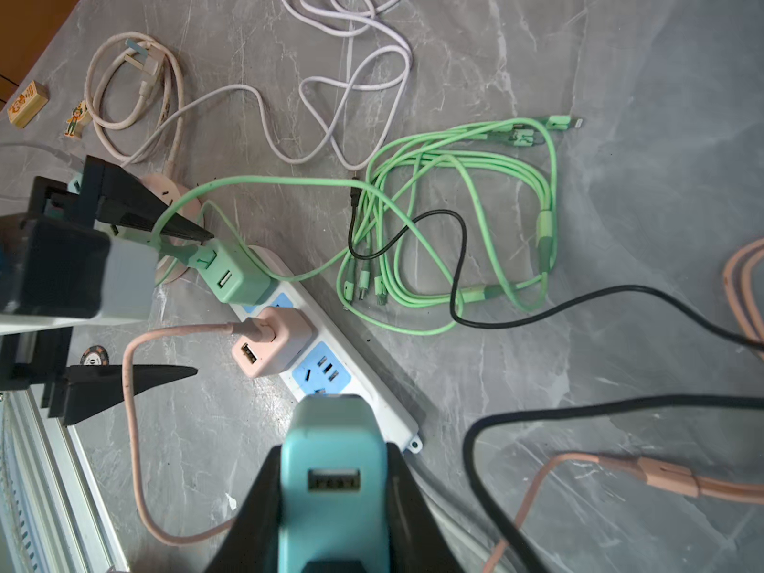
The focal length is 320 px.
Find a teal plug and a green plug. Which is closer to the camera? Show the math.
Teal plug: at (329, 476), depth ≈ 7.8 cm
Green plug: at (235, 277), depth ≈ 21.0 cm
Compare the depths: 7.8 < 21.0
Closer to the camera: teal plug
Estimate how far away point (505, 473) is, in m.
0.208
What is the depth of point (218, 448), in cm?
27.9
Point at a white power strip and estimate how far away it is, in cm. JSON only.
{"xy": [383, 401], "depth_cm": 21.6}
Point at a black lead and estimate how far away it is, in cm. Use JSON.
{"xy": [610, 291], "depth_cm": 20.5}
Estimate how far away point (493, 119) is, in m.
0.247
